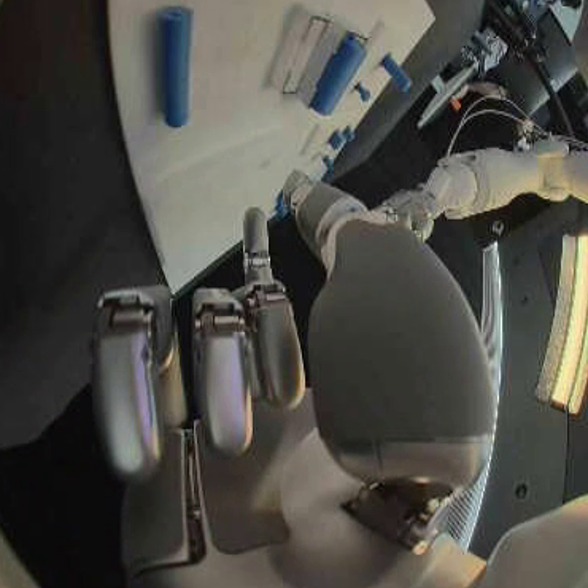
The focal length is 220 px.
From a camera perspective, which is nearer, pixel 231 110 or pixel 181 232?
pixel 231 110

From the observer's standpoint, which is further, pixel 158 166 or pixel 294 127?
pixel 294 127

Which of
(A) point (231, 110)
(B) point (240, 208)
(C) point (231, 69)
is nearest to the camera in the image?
(C) point (231, 69)

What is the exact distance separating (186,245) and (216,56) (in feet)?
0.591

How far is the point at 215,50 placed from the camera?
8.2cm

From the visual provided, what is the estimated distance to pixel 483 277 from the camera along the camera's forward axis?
6.889 feet

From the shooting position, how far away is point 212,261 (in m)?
0.356

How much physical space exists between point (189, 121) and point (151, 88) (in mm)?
38

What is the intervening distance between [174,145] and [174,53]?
6.5 cm

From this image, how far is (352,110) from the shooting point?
266 mm

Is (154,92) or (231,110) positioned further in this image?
(231,110)

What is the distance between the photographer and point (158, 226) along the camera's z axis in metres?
0.166

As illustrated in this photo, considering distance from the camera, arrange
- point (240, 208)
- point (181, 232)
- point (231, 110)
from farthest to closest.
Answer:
1. point (240, 208)
2. point (181, 232)
3. point (231, 110)

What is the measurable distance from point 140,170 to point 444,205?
1.487 ft

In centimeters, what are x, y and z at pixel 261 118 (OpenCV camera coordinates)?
(-3.0, -12.2, 16.0)

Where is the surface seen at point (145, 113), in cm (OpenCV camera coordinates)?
(-8.3, -7.6, 8.3)

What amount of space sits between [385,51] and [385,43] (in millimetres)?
15

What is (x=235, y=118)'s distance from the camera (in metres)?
0.140

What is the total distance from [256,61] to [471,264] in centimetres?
277.5

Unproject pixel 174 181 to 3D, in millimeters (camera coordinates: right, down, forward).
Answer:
(-95, -68, 143)

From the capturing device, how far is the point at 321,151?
1.094 ft

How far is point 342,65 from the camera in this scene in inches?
4.91

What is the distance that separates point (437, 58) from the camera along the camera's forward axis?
1.000ft
